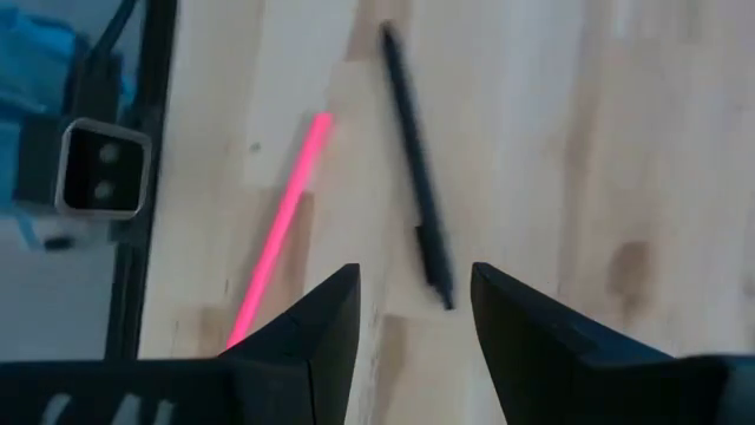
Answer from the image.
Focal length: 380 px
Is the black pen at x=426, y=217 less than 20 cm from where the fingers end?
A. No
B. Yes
B

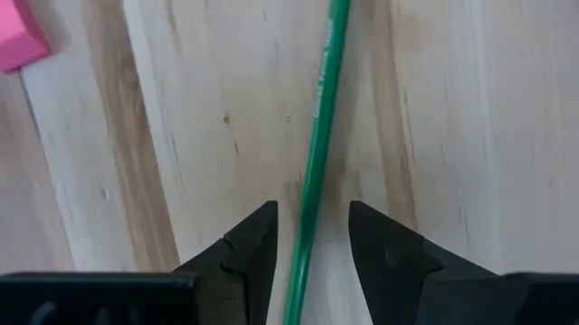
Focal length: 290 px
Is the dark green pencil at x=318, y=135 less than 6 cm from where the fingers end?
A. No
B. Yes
B

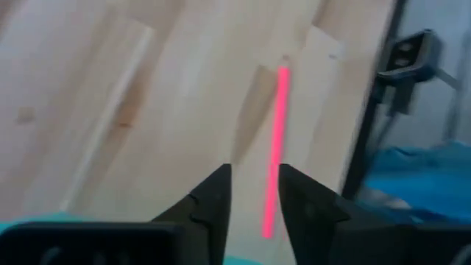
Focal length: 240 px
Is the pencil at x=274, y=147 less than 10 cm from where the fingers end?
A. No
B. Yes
A

